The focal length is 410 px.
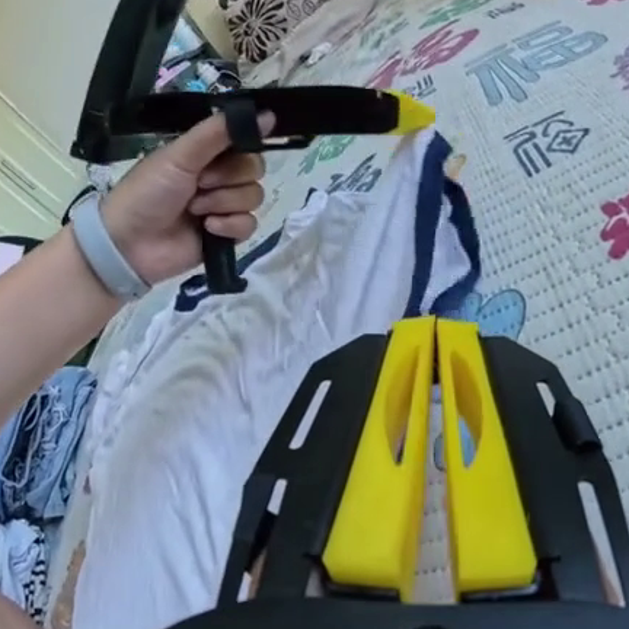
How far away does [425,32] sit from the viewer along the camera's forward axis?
0.673 meters

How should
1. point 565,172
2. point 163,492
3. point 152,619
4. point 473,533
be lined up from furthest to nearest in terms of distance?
point 163,492 → point 152,619 → point 565,172 → point 473,533

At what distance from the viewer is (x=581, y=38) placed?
0.325 metres

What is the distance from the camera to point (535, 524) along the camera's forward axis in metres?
0.056

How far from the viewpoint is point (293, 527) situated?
67 millimetres

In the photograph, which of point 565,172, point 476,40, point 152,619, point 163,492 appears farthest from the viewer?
point 476,40

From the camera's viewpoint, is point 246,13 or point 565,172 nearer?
point 565,172

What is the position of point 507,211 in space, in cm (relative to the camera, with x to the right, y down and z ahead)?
(13.4, -7.6, 26.2)

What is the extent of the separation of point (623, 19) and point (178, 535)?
706mm

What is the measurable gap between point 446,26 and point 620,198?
633 mm

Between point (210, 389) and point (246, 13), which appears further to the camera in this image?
point (246, 13)

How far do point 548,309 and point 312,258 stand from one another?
0.250 metres

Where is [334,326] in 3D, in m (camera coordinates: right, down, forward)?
(0.015, 0.009, 0.324)

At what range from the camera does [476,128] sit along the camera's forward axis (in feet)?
1.141

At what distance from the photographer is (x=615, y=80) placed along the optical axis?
0.253m

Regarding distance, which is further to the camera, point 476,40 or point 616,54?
point 476,40

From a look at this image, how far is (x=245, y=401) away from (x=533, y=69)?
441 millimetres

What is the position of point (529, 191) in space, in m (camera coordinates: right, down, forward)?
(0.150, -0.092, 0.257)

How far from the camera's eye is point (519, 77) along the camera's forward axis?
353 mm

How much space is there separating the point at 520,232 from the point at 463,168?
0.107m

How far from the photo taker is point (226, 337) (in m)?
0.462

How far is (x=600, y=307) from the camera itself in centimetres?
17.5

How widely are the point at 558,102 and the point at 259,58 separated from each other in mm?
1792
